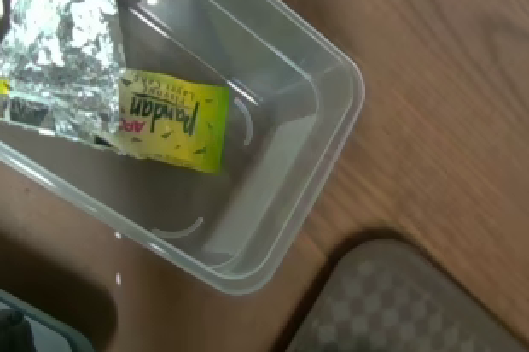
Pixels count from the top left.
Input: where is the yellow-green packet at column 173, row 122 relative to the silver wrapper at column 62, row 57 in camera left/right, up/down, forward/back terms? Round it.
Output: right by 5 centimetres / down by 3 centimetres / forward by 4 centimetres
Input: Fingers open to 2.6 centimetres. Is the yellow-green packet narrow enough for them? Answer yes or no.
Output: no
